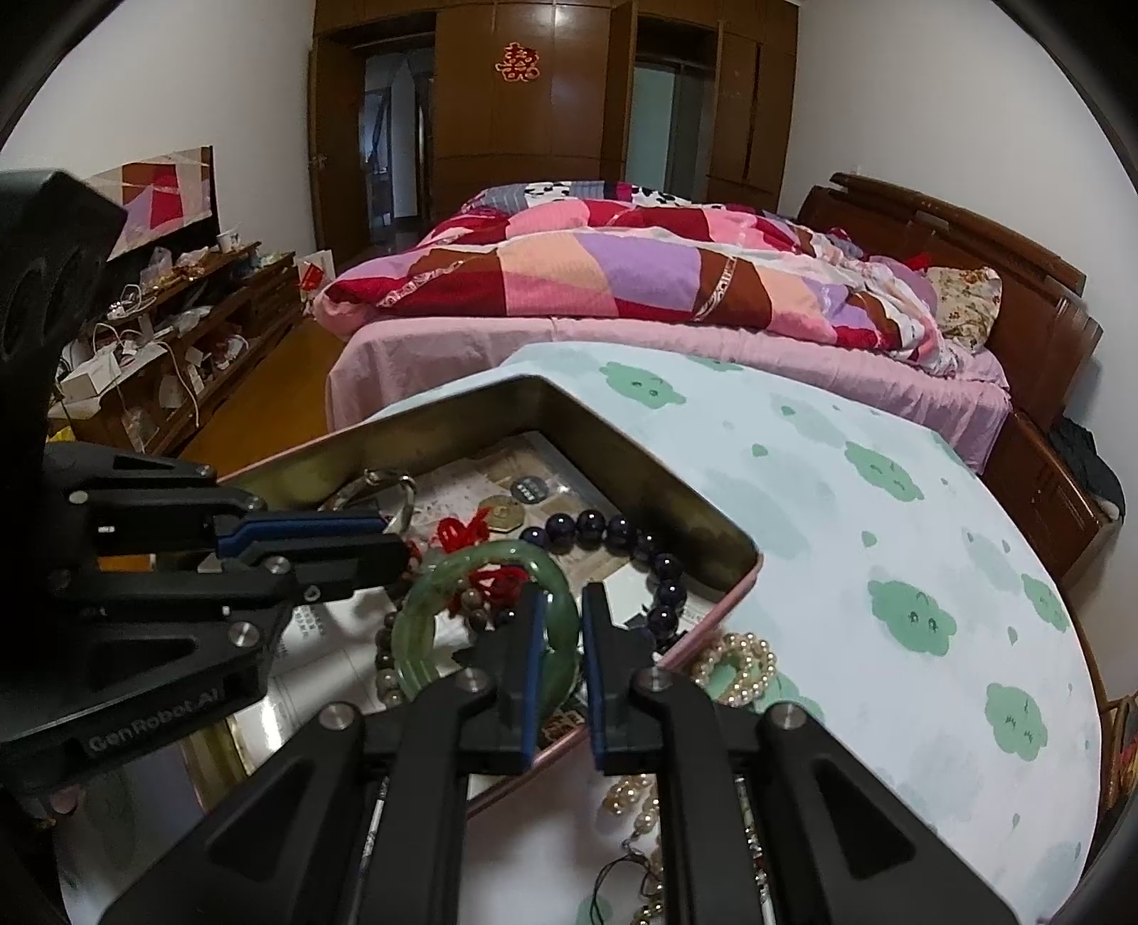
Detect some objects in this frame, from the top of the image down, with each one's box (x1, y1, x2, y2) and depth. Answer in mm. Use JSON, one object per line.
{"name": "colorful patchwork quilt", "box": [315, 181, 957, 376], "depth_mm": 767}
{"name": "rectangular metal tray", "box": [182, 376, 762, 814], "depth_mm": 166}
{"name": "red knotted cord", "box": [436, 507, 528, 614], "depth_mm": 161}
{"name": "dark bead bracelet", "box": [375, 509, 688, 699], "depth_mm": 195}
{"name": "pearl necklace", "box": [602, 633, 776, 925], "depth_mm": 155}

